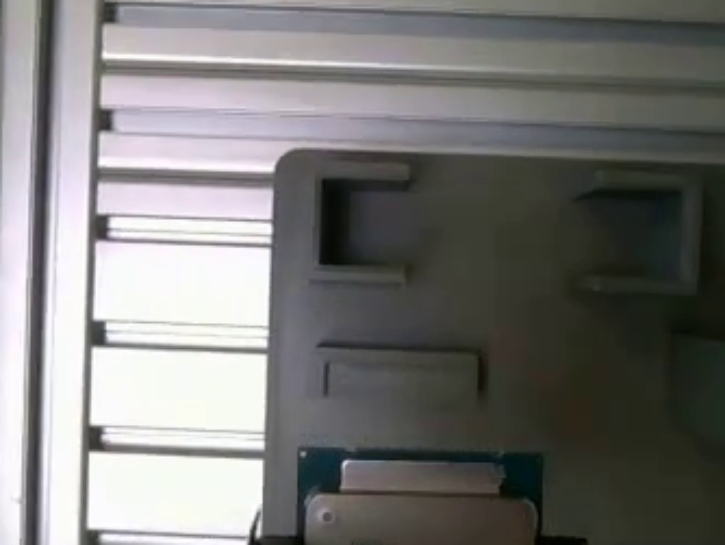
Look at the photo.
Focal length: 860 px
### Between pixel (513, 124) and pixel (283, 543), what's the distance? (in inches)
8.2 inches

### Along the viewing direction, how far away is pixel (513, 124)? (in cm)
31.9 centimetres

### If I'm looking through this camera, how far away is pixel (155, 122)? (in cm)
32.0 centimetres

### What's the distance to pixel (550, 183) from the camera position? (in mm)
312 millimetres

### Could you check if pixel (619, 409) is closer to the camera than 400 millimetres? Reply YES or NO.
YES

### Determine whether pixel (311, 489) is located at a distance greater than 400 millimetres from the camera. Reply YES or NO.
NO

